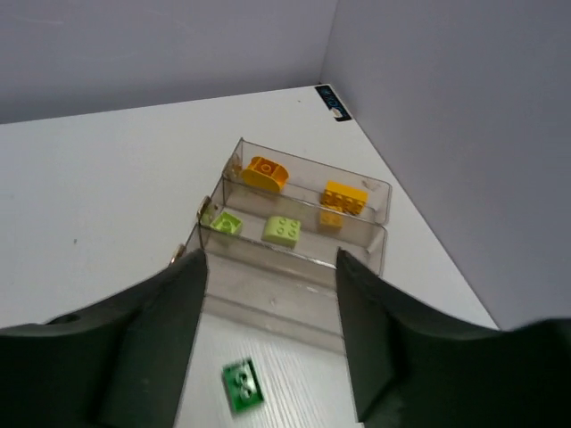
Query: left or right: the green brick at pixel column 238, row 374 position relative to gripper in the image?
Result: Left.
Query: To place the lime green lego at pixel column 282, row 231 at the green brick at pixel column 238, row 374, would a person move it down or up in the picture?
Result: Down.
